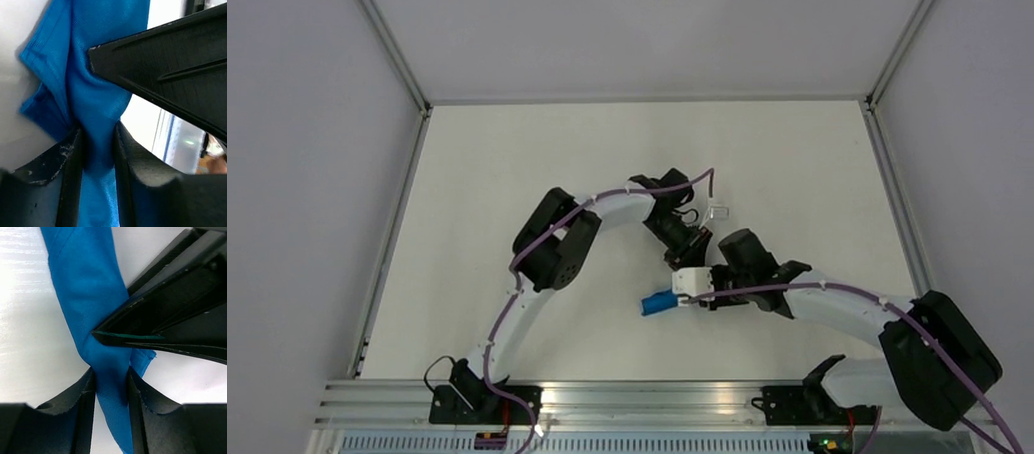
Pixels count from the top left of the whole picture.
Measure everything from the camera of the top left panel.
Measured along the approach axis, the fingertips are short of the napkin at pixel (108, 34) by 2 cm.
